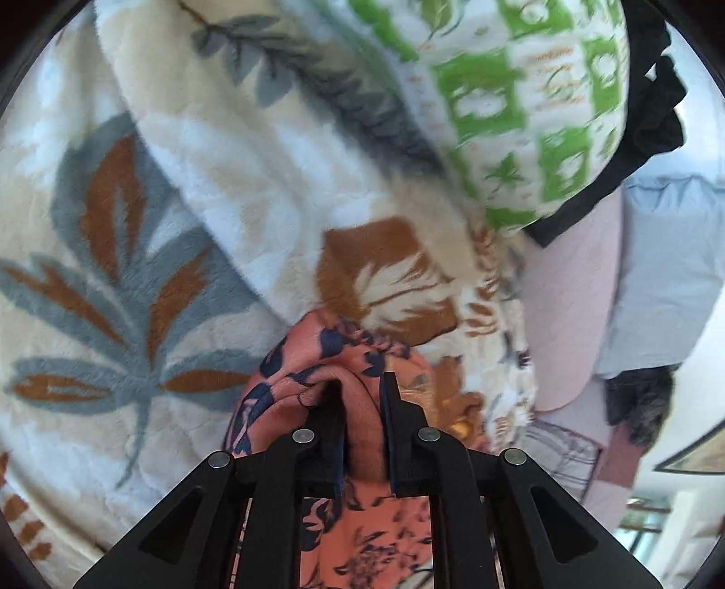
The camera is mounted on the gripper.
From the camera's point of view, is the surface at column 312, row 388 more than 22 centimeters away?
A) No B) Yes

A)

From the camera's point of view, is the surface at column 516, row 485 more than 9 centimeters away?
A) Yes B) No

B)

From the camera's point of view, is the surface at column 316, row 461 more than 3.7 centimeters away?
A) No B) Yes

B)

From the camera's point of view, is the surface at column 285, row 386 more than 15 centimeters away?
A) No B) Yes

A)

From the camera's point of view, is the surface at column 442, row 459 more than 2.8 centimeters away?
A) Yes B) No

A)

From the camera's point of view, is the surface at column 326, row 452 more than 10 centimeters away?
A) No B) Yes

A)

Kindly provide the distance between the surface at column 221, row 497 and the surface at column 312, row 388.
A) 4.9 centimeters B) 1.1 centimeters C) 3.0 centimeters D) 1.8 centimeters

A)

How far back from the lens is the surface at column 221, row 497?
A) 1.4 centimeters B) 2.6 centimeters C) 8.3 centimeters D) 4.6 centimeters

D)

